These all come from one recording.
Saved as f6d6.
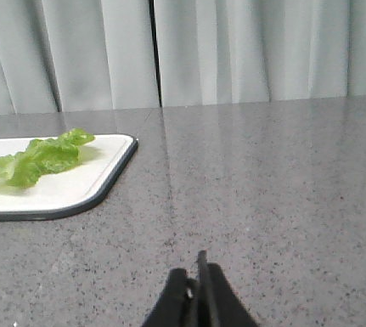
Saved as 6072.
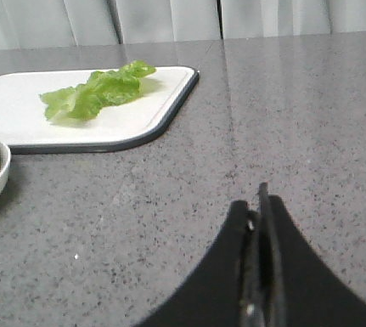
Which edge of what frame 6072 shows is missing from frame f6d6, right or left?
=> left
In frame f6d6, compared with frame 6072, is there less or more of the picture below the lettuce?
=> less
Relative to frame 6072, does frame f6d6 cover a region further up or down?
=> up
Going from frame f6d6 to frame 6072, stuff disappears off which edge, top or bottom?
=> top
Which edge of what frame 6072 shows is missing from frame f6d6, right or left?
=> left
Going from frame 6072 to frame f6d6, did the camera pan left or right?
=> right
